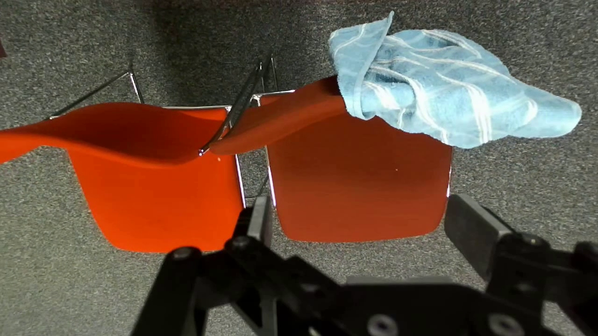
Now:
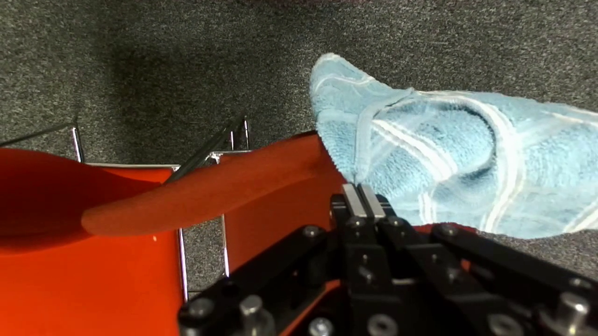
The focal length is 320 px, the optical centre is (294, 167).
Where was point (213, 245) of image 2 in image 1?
[252, 164]
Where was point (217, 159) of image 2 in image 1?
[258, 100]
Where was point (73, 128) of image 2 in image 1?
[130, 73]
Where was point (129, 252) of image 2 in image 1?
[203, 169]
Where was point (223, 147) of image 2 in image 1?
[254, 83]
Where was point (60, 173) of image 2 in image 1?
[158, 118]
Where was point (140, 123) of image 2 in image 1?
[184, 66]
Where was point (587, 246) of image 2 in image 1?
[575, 152]
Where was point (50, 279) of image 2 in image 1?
[152, 189]
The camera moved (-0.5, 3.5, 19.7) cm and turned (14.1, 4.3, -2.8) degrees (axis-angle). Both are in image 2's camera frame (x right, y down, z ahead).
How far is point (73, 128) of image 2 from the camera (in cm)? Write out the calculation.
Same point in image 1: (130, 73)
Lens distortion: small
Without the rotation = (130, 73) rotated by (-14.1, -4.3, 2.8) degrees = (109, 144)
Disparity in x = 109 - 73 = 36 px
Pixels from centre = 109 - 294 = -185 px
Depth = (focal length * move right - pixels from centre * move ahead) / disparity = (320 * (-0.5) - (-185) * 19.7) / 36 = (-160 - (-3644.5)) / 36 = 3484.5 / 36 = 96.8 cm
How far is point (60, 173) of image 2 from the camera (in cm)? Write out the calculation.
Same point in image 1: (158, 118)
Lens distortion: small
Without the rotation = (158, 118) rotated by (-14.1, -4.3, 2.8) degrees = (131, 190)
Disparity in x = 131 - 60 = 71 px
Pixels from centre = 131 - 294 = -163 px
Depth = (focal length * move right - pixels from centre * move ahead) / disparity = (320 * (-0.5) - (-163) * 19.7) / 71 = (-160 - (-3211.1)) / 71 = 3051.1 / 71 = 43.0 cm
